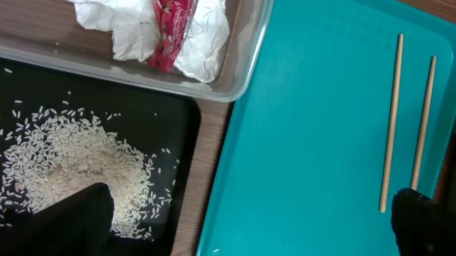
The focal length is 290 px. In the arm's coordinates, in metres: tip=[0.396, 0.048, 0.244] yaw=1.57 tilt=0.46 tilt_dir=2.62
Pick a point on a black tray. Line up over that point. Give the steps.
Black tray: pixel (39, 86)
Where the gripper would land: (200, 113)
Error right in the image ~ -0.161 m
Error up in the image ~ 0.032 m
Image right, in the arm's axes = (cos(yaw), sin(yaw)) = (cos(1.57), sin(1.57)) = (0.001, 1.000)
Image up, in the arm's axes = (-sin(yaw), cos(yaw)) = (-1.000, 0.001)
Move = error right * image right + error up * image up = -0.161 * (0.001, 1.000) + 0.032 * (-1.000, 0.001) = (-0.032, -0.161) m
New position = tip + move = (0.396, 0.048) + (-0.032, -0.161) = (0.364, -0.113) m
Distance to move = sqrt((-0.032)**2 + (-0.161)**2) = 0.164 m
Lined up before the move (within 0.02 m)? 0.164 >= 0.02, so no
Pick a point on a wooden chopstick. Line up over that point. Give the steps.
Wooden chopstick: pixel (432, 68)
Where the gripper would land: (200, 113)
Error right in the image ~ 0.314 m
Error up in the image ~ 0.057 m
Image right, in the arm's axes = (cos(yaw), sin(yaw)) = (cos(1.57), sin(1.57)) = (0.001, 1.000)
Image up, in the arm's axes = (-sin(yaw), cos(yaw)) = (-1.000, 0.001)
Move = error right * image right + error up * image up = 0.314 * (0.001, 1.000) + 0.057 * (-1.000, 0.001) = (-0.057, 0.314) m
New position = tip + move = (0.396, 0.048) + (-0.057, 0.314) = (0.339, 0.362) m
Distance to move = sqrt((-0.057)**2 + 0.314**2) = 0.319 m
Lined up before the move (within 0.02 m)? 0.319 >= 0.02, so no
